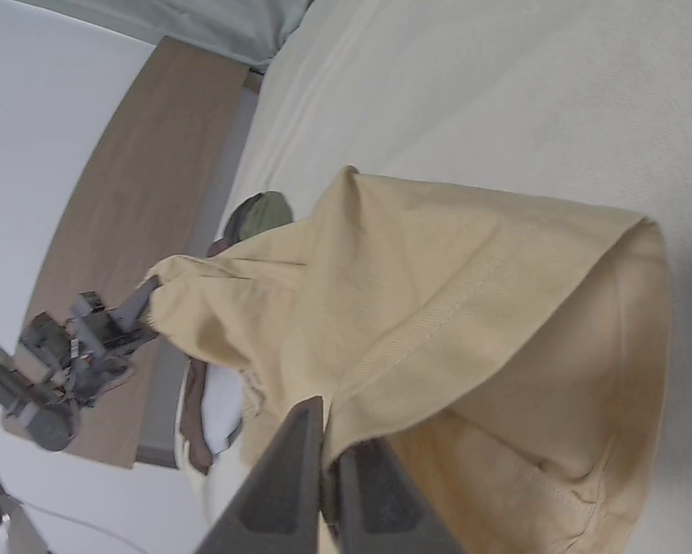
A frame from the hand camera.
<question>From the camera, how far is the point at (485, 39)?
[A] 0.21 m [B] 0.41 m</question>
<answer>A</answer>
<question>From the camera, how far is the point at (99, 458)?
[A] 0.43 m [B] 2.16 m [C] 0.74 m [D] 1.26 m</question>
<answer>C</answer>
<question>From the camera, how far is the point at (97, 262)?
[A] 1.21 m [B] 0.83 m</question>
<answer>B</answer>
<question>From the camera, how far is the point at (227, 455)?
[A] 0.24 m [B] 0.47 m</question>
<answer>B</answer>
